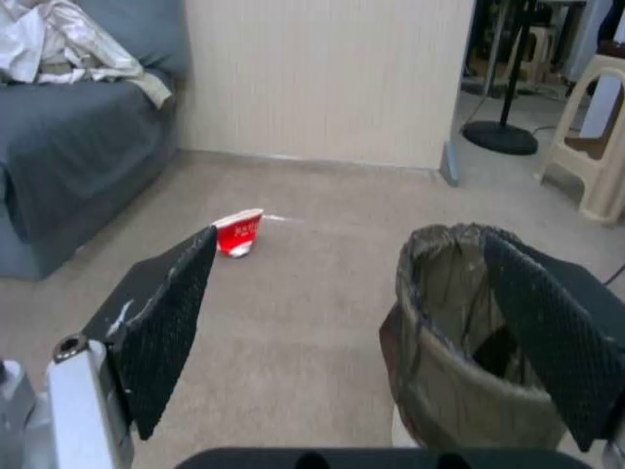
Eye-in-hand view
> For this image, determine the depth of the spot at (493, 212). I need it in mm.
Approx. 1215 millimeters
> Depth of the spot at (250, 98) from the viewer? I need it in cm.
Approx. 137.2 centimeters
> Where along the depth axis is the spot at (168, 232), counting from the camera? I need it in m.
Approx. 0.966 meters
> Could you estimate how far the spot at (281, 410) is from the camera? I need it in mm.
Approx. 570 millimeters
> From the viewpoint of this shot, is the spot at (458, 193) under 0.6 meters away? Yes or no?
No
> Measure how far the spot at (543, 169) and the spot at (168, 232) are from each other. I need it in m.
Approx. 1.583 meters
